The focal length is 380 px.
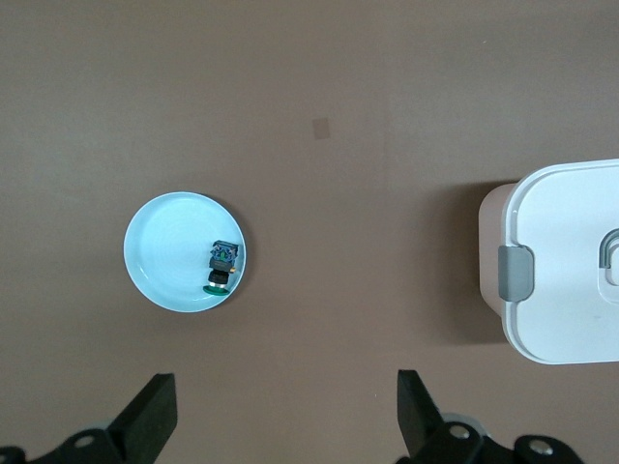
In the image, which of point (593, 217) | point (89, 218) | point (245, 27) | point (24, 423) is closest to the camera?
point (593, 217)

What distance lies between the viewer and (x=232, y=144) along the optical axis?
21.86 inches

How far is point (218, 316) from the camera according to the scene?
0.592 metres

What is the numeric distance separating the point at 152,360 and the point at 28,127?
0.402 meters

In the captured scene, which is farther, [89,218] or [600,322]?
[89,218]

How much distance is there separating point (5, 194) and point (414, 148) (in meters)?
0.625

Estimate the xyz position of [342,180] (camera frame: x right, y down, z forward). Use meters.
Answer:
(0.045, -0.083, 0.561)

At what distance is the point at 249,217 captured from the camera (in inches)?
22.45

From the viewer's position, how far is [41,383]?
0.611 meters

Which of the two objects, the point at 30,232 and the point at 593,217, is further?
the point at 30,232

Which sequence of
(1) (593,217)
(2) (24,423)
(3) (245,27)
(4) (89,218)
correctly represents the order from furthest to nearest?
(2) (24,423) > (4) (89,218) > (3) (245,27) > (1) (593,217)

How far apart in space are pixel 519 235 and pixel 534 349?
0.445 feet

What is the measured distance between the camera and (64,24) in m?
0.534

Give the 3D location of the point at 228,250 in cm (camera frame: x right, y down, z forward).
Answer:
(-12.4, 2.2, 55.3)

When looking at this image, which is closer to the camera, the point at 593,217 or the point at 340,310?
the point at 593,217

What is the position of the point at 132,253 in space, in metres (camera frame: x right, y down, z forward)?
(-0.276, 0.027, 0.569)

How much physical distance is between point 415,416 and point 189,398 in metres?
0.583

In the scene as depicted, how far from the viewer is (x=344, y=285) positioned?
583 millimetres

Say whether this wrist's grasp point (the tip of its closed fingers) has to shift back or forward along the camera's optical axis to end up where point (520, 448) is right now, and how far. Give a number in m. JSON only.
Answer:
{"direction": "back", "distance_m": 0.068}

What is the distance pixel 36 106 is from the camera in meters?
0.550

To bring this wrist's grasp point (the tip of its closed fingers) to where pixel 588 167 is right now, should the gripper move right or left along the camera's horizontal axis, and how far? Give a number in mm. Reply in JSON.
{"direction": "right", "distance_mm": 309}

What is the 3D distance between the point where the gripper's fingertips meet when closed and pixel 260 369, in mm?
471

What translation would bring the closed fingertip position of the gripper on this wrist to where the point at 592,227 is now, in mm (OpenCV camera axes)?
(319, -72, 245)

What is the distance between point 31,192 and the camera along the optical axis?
568 mm

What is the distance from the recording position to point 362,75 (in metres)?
0.540

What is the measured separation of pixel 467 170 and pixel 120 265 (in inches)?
21.70

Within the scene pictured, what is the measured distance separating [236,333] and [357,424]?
25.1cm
